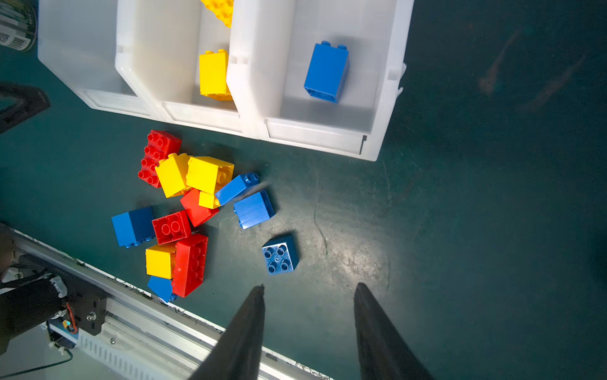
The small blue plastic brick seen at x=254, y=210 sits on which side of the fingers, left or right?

Left

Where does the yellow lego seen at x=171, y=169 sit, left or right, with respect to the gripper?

Left

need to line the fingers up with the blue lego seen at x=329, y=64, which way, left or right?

Right

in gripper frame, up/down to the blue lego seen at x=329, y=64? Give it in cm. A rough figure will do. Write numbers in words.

Up: nine centimetres

